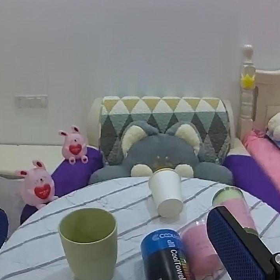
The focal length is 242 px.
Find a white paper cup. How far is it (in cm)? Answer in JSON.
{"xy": [166, 198], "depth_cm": 44.5}
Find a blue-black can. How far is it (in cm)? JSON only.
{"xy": [170, 269], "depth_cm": 26.6}
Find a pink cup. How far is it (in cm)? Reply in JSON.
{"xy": [199, 249], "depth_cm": 30.5}
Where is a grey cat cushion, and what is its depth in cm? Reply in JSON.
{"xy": [160, 155], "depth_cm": 103.9}
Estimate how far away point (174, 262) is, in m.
0.275
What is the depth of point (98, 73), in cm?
134.4
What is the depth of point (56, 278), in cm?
32.2
